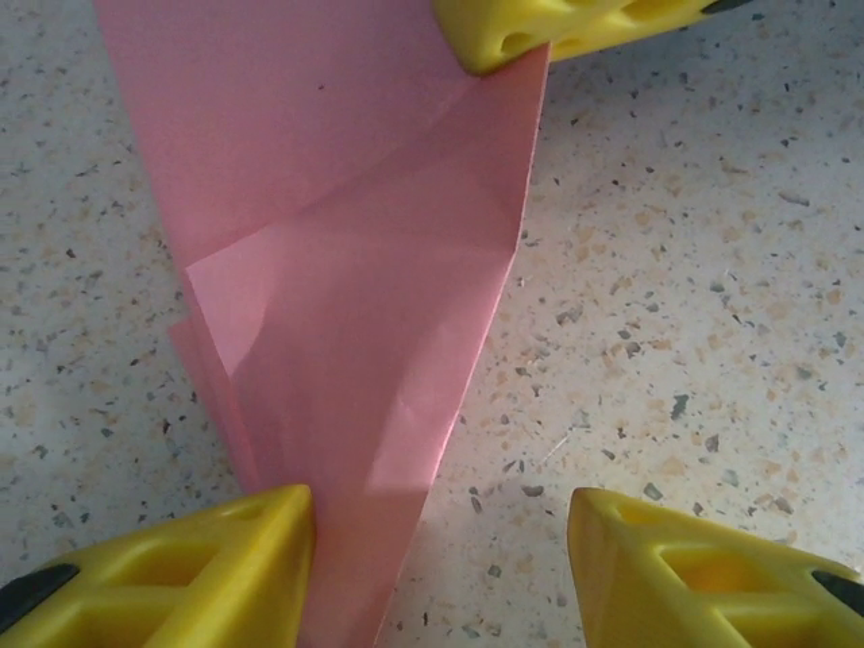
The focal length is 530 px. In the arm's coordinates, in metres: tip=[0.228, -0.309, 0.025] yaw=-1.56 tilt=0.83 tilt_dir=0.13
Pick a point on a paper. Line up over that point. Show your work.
Paper: pixel (353, 311)
Going straight down, the gripper lands at: (448, 516)
Gap right in the image ≈ -0.022 m
Gap up in the image ≈ 0.044 m
Image right, in the arm's axes = (cos(yaw), sin(yaw)) = (cos(-1.56), sin(-1.56)) = (0.011, -1.000)
Image up, in the arm's axes = (-sin(yaw), cos(yaw)) = (1.000, 0.011)
Move = gap right × image right + gap up × image up = -0.022 × (0.011, -1.000) + 0.044 × (1.000, 0.011) = (0.044, 0.022) m
Goal = tip + move = (0.228, -0.309) + (0.044, 0.022) = (0.272, -0.287) m
Distance to move = √(0.044² + 0.022²) = 0.049 m
Lined up already (within 0.02 m)? 0.049 ≥ 0.02, so no
